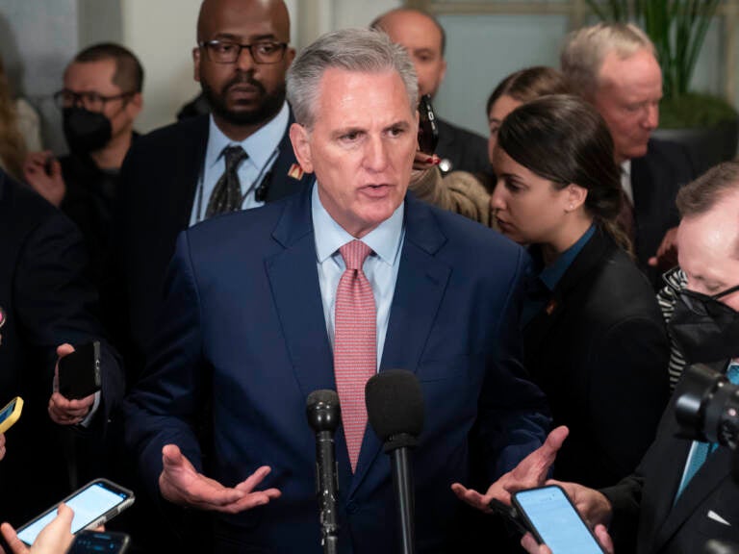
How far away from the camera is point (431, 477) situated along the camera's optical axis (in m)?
4.10

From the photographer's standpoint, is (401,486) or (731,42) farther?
(731,42)

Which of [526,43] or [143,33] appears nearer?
[143,33]

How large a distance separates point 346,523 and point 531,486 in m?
0.43

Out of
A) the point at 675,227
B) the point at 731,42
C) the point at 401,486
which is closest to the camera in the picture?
the point at 401,486

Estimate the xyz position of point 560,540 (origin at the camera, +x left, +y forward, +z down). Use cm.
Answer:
(-31, 338, 43)

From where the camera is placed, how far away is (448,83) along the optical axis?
11.0 m

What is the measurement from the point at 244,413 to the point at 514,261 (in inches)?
25.6

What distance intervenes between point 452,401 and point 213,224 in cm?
62

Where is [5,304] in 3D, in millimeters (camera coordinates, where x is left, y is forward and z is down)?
(817, 4662, 62)

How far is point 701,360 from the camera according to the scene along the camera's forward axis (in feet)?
13.5

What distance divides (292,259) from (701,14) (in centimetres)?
701

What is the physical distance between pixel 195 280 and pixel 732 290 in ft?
3.49

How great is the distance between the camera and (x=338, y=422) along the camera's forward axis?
302 cm

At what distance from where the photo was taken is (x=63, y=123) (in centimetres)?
856

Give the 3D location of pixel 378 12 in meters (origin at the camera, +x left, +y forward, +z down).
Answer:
(-0.05, 10.62, -1.36)

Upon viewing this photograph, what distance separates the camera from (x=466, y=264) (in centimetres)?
422

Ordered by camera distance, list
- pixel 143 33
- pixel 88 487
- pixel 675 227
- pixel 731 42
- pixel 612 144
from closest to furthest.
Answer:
pixel 88 487, pixel 612 144, pixel 675 227, pixel 143 33, pixel 731 42

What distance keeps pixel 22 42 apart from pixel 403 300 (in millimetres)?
5354

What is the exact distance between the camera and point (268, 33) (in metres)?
6.01

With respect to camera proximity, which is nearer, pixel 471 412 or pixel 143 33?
pixel 471 412

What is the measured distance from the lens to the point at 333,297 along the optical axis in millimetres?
4196

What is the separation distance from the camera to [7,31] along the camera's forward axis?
913 cm
